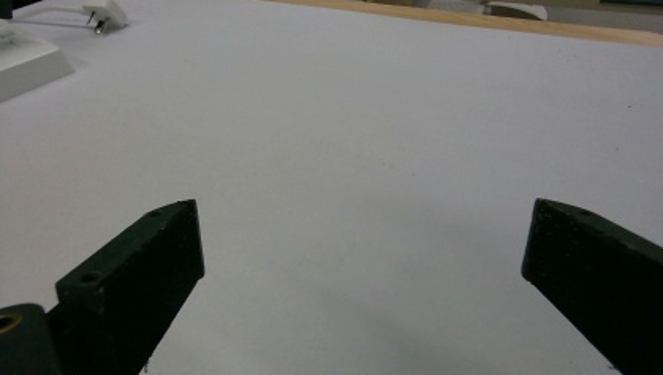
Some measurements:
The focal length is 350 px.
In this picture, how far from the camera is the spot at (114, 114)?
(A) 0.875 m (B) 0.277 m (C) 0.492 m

B

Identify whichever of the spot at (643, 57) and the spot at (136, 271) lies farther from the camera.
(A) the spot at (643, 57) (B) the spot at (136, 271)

A

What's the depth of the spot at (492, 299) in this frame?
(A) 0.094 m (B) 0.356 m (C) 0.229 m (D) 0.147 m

D

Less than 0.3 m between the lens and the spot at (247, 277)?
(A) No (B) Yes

B

